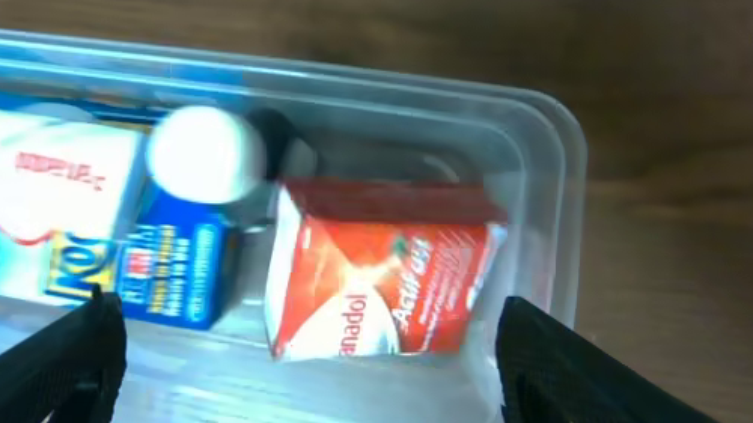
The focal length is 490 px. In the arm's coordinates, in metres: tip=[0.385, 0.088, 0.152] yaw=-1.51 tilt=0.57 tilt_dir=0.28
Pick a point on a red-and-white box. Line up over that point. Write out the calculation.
Red-and-white box: pixel (383, 264)
Where the gripper would land: (345, 278)
Offset right in the picture ≈ 0.014 m
Offset up in the picture ≈ 0.006 m
Picture right, in the arm's axes = (cos(yaw), sin(yaw)) = (cos(-1.51), sin(-1.51)) = (0.061, -0.998)
Picture up, in the arm's axes = (-sin(yaw), cos(yaw)) = (0.998, 0.061)
Move = offset right * picture right + offset up * picture up = 0.014 * (0.061, -0.998) + 0.006 * (0.998, 0.061) = (0.007, -0.014) m
Target = tip + move = (0.385, 0.088) + (0.007, -0.014) = (0.392, 0.074) m
Distance to move = sqrt(0.007^2 + (-0.014)^2) = 0.016 m
Lined up before moving (within 0.02 m)? 0.016 < 0.02, so yes
